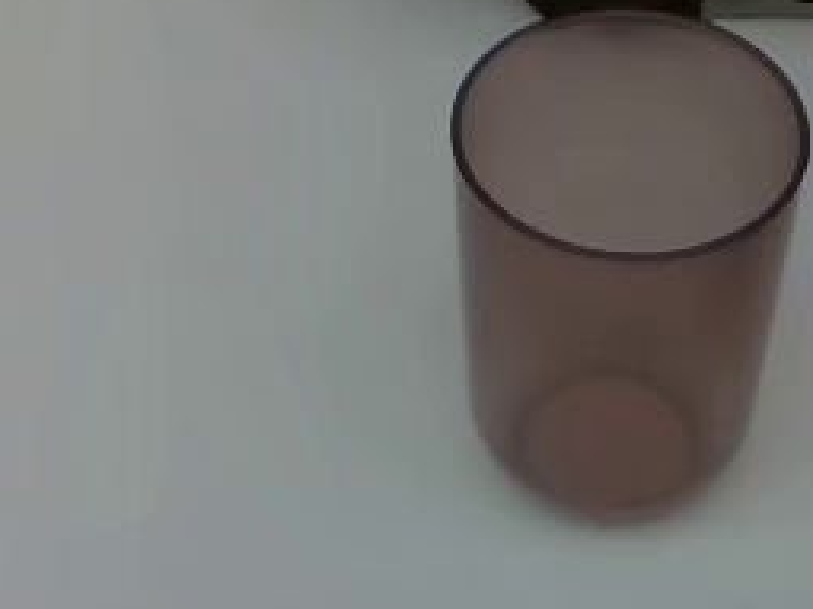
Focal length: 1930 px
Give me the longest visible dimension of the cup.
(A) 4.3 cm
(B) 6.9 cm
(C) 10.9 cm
C
